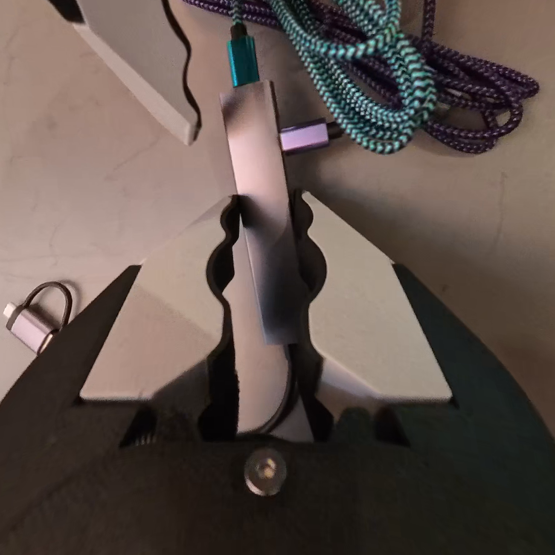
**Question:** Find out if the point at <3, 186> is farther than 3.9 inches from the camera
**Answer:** yes

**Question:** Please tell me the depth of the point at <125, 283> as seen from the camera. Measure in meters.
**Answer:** 0.088 meters

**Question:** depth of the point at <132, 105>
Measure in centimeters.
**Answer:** 16.4 centimeters

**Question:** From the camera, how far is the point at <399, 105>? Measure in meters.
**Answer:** 0.131 meters

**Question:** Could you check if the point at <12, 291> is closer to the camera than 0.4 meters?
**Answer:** yes

